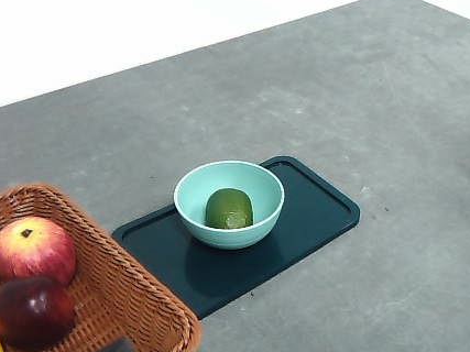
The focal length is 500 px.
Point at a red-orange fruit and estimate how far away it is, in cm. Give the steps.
Location: (34, 249)
Edges: (34, 275), (37, 216)
Apparent span = √((37 - 34)² + (275 - 216)²) = 59 px
Actual span ≈ 5.8 cm
Depth = focal length · actual span / apparent span = 500 · 5.8 / 59 = 49.2 cm
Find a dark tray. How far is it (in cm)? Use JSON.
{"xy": [310, 206], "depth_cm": 62.8}
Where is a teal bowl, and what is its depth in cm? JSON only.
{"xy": [194, 190], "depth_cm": 56.9}
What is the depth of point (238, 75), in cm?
86.3
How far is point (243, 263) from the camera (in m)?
0.553
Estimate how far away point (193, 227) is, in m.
0.518
